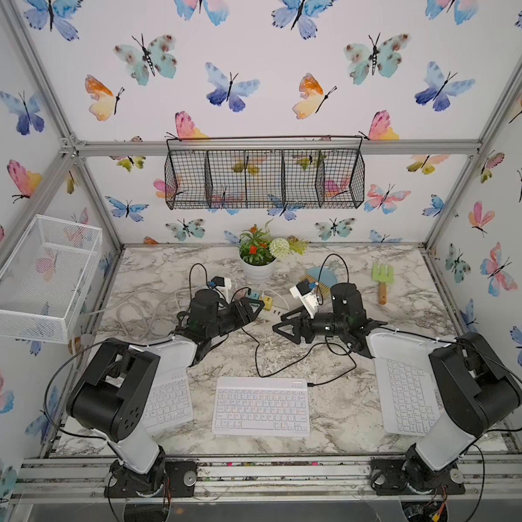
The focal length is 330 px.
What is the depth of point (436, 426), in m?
0.586
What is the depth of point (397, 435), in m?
0.820
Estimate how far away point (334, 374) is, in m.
0.918
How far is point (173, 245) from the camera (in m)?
1.257
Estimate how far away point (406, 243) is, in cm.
126.3
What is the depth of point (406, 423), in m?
0.830
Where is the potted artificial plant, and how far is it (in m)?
(259, 253), 1.006 m
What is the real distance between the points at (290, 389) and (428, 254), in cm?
79.2
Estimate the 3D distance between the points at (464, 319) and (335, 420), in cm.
58.3
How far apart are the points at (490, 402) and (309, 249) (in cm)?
82.2
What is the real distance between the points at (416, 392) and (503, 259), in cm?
43.6
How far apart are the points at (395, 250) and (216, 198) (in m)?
0.686
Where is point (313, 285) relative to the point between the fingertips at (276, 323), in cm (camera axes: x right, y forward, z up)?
8.6, -6.7, 10.1
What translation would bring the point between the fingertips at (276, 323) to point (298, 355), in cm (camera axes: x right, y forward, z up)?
6.9, 9.7, -10.6
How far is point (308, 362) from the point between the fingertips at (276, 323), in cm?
17.6
